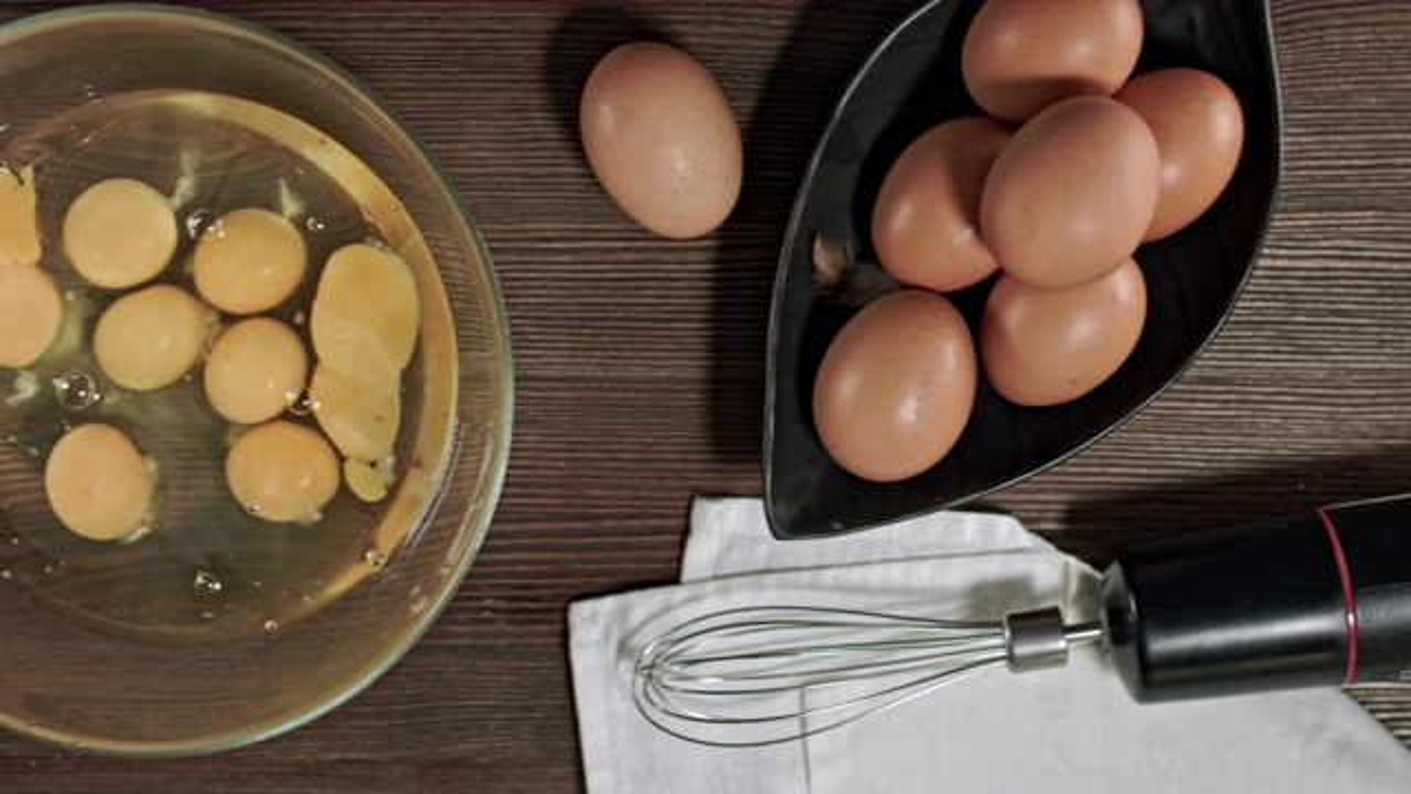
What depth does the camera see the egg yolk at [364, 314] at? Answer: 0.671 metres
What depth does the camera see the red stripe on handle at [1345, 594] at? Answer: 0.646 metres
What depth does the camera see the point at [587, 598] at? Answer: 0.712 metres
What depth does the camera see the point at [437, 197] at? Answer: 0.657 metres
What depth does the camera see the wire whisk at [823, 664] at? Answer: 0.711 metres
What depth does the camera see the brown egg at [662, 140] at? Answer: 0.659 metres
